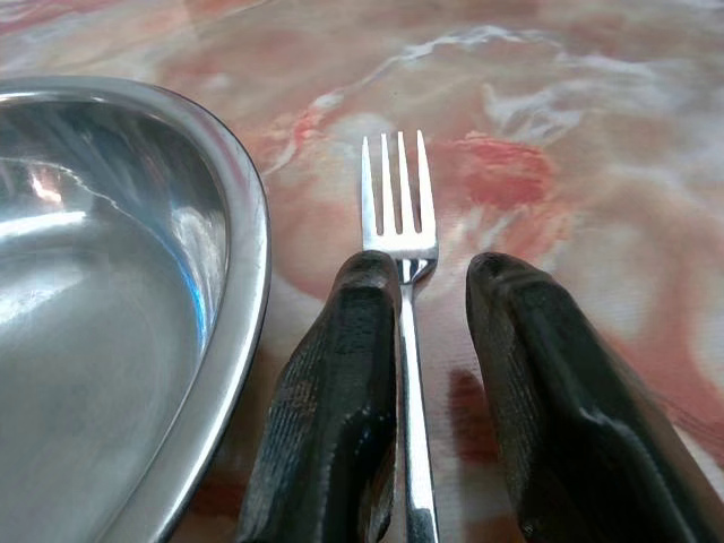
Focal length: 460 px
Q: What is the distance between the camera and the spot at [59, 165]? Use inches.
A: 5.5
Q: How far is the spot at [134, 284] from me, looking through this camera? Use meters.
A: 0.133
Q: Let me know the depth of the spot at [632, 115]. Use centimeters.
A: 18.7
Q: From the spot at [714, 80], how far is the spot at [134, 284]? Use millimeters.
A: 249
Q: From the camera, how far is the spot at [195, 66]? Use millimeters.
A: 251
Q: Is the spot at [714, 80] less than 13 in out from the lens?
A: yes
